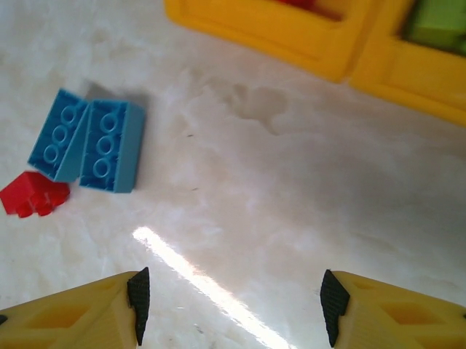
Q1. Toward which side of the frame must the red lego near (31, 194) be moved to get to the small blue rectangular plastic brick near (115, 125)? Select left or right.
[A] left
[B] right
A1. [B]

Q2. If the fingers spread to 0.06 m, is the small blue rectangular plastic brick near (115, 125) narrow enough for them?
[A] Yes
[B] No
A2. [A]

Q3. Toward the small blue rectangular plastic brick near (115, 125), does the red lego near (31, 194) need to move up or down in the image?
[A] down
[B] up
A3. [B]

